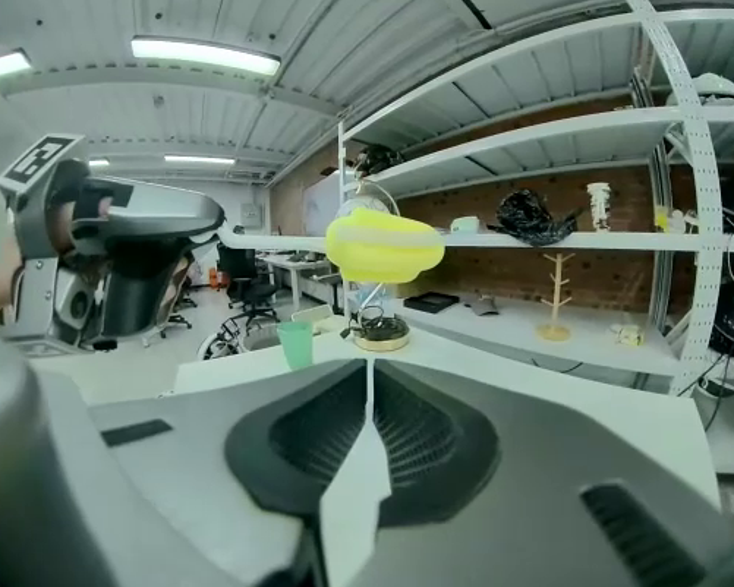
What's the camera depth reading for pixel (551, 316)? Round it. around 1.0 m
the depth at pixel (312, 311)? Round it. around 2.1 m
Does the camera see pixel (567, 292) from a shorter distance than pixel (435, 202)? yes
